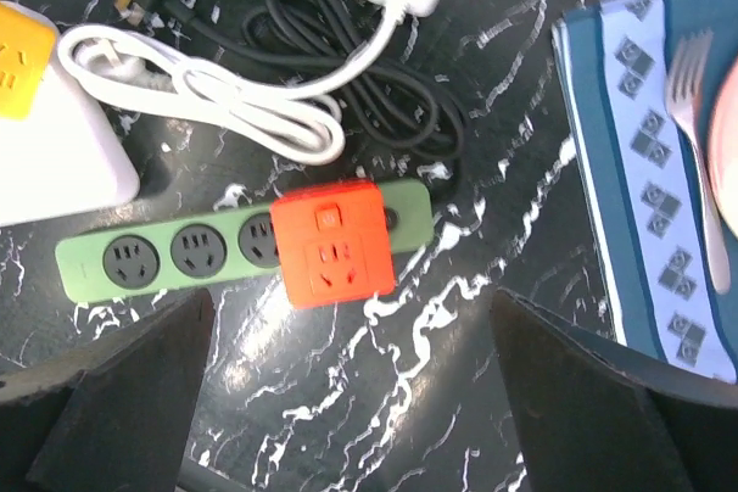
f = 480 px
If every pixel's y is replaced by the image height minus y, which side of the orange cube adapter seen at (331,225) does the green strip land on, right or left? -> left
A cursor meant for the orange cube adapter was placed on the green strip by mistake. Which direction, as seen in this photo, corrects it: left or right? -> right
